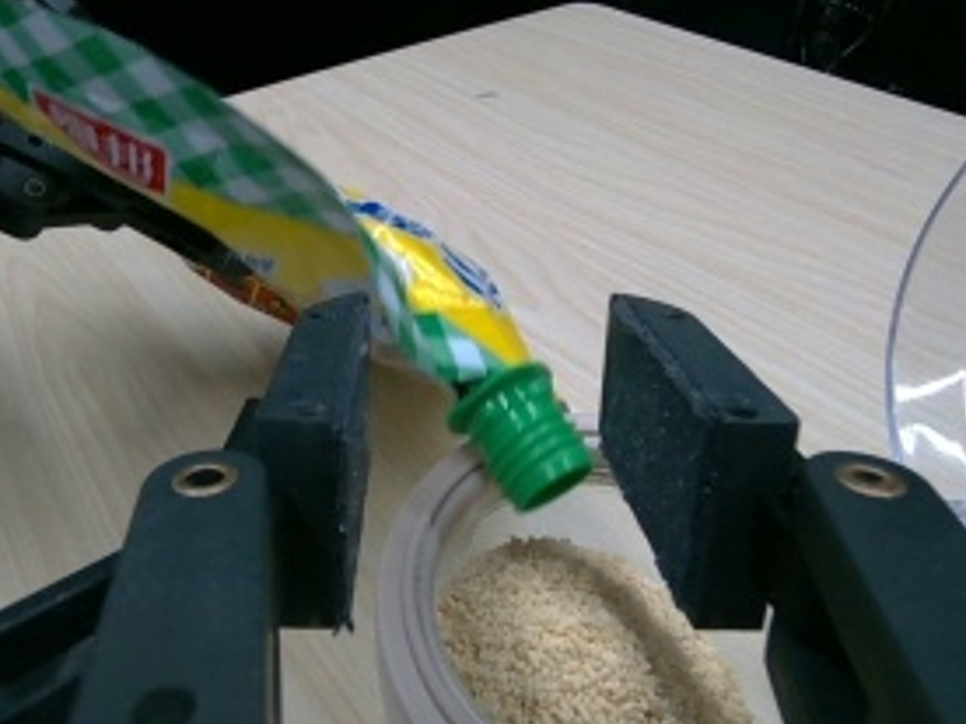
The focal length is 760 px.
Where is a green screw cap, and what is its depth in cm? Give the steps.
Location: (509, 414)
Edges: (486, 378), (557, 495)
Span in pixels = sqrt((557 - 486)^2 + (495 - 378)^2) = 137 px
Actual span ≈ 2.5 cm
Distance = focal length * actual span / span in pixels = 760 * 2.5 / 137 = 13.9 cm
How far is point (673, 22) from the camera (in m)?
1.577
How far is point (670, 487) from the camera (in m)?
0.086
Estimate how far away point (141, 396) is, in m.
0.293
